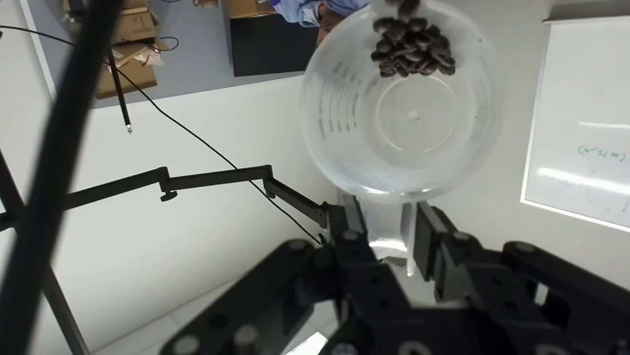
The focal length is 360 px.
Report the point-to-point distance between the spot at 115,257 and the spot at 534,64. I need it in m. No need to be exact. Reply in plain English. Measured point to point, the spot at 115,257 and the spot at 534,64 are 2.7 m apart.
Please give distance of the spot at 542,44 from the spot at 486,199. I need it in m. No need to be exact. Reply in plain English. The Euclidean distance from the spot at 542,44 to the spot at 486,199 measures 1.1 m.
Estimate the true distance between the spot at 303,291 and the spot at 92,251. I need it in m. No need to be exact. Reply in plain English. The segment joining the spot at 303,291 and the spot at 92,251 has a length of 2.4 m.
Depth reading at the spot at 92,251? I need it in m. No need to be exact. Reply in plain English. From the viewpoint of this photo, the spot at 92,251 is 2.1 m away.
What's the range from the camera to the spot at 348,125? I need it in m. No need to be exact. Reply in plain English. From the lens, the spot at 348,125 is about 0.2 m away.
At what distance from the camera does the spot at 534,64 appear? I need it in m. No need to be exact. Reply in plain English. The photo places the spot at 534,64 at a depth of 2.0 m.
